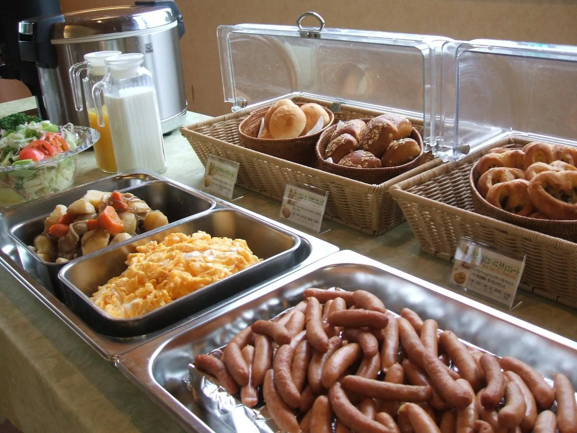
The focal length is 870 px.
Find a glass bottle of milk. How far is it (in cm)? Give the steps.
Pixel: (131, 113)
Opposite edges: (119, 54), (145, 168)
Span in the image = √((145 - 119)² + (168 - 54)²) = 117 px
Real span ≈ 23.8 cm
Depth = focal length × real span / span in the image = 870 × 23.8 / 117 = 177.0 cm
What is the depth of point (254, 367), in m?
1.170
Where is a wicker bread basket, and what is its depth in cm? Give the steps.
Pixel: (282, 172)
Opposite edges: (180, 131), (400, 209)
Span in the image = √((400 - 180)² + (209 - 131)²) = 233 px
Real span ≈ 42.3 cm
Depth = focal length × real span / span in the image = 870 × 42.3 / 233 = 157.9 cm
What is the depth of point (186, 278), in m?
1.330
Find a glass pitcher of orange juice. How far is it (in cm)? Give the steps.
Pixel: (87, 85)
Opposite edges: (86, 54), (106, 172)
Span in the image = √((106 - 86)² + (172 - 54)²) = 120 px
Real span ≈ 24.9 cm
Depth = focal length × real span / span in the image = 870 × 24.9 / 120 = 180.5 cm
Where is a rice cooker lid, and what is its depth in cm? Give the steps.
Pixel: (111, 23)
Opposite edges: (52, 30), (173, 15)
Span in the image = √((173 - 52)² + (30 - 15)²) = 122 px
Real span ≈ 26.5 cm
Depth = focal length × real span / span in the image = 870 × 26.5 / 122 = 189.0 cm
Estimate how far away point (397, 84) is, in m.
1.708
